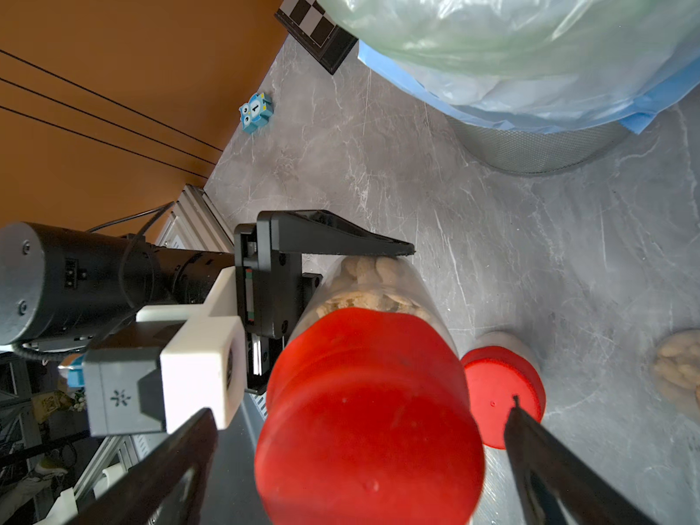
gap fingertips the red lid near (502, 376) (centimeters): 17.9
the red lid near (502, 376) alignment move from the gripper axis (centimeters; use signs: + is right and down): 11.0, 9.4
